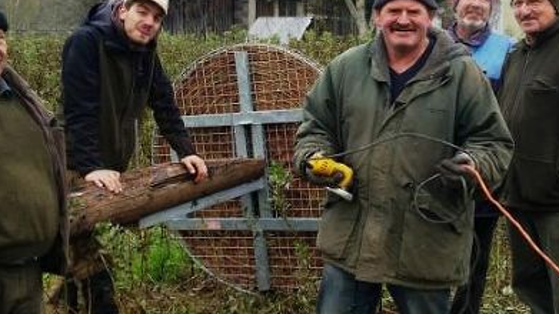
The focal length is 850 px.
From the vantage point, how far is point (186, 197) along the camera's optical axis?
4.24m

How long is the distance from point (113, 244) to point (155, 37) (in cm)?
107

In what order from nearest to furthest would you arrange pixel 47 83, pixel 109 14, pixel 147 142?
pixel 109 14 → pixel 147 142 → pixel 47 83

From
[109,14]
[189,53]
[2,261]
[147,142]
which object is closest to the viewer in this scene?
[2,261]

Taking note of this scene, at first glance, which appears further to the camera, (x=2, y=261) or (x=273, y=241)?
(x=273, y=241)

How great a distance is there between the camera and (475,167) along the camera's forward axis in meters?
2.94

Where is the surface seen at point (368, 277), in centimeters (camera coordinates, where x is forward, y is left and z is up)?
(306, -32, -43)

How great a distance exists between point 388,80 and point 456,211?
543 mm

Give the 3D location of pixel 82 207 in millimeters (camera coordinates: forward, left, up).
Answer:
(3645, 829, -210)

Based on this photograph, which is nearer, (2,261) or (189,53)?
(2,261)

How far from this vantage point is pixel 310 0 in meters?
37.7

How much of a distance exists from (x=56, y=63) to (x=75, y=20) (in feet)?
133

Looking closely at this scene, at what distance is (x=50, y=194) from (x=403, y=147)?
4.23 feet

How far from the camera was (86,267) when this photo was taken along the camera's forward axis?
3.84 metres

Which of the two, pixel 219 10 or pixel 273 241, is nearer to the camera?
pixel 273 241

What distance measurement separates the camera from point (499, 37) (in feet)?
13.7

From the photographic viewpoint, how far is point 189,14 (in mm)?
36421

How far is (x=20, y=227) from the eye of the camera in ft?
9.91

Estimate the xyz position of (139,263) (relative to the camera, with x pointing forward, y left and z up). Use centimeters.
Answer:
(521, 84, -63)

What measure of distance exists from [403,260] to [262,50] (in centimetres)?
193

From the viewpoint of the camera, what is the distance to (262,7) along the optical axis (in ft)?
121

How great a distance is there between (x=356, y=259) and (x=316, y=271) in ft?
5.32

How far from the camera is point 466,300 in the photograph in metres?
4.28
